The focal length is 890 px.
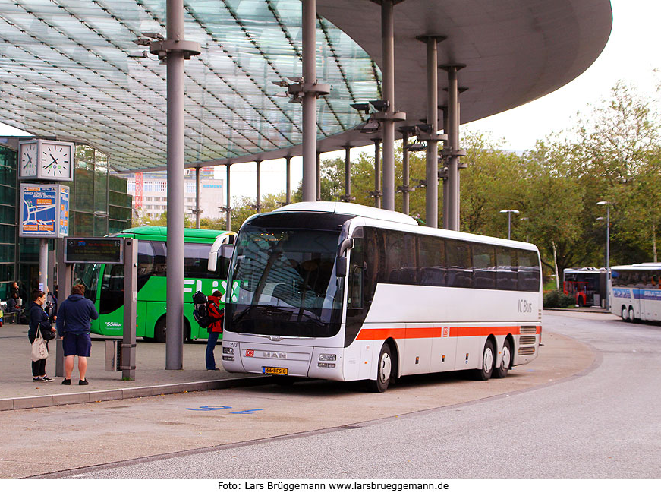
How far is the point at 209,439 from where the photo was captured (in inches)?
387

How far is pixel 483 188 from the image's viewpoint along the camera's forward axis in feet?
247

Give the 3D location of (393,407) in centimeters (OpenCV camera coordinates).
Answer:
(101, 255, 1424)

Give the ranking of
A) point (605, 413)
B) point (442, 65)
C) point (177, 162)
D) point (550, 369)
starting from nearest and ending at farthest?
point (605, 413), point (177, 162), point (550, 369), point (442, 65)

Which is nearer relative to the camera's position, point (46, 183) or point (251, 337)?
point (251, 337)

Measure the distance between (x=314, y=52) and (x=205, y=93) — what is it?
67.9 feet

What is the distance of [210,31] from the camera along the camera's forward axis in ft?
108

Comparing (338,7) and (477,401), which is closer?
(477,401)

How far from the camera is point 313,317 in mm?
15365

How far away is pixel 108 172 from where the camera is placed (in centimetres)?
4556

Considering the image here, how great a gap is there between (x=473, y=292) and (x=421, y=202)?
51.8m

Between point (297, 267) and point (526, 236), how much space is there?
212 feet

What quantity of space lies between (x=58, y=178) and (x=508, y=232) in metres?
52.0

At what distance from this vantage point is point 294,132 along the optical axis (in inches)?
2135

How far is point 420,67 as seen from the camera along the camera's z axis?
38.0 metres

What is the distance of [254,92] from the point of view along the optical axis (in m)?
42.6

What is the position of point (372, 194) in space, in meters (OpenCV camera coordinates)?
(2.30, -2.93, 49.08)

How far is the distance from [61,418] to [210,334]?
6891mm

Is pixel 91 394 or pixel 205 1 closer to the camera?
pixel 91 394

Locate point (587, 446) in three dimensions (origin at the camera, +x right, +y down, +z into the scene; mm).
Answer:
(2832, 2181, 9821)

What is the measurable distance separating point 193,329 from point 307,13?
10501 millimetres

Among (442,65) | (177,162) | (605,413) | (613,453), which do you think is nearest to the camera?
(613,453)

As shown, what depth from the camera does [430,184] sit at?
3356cm
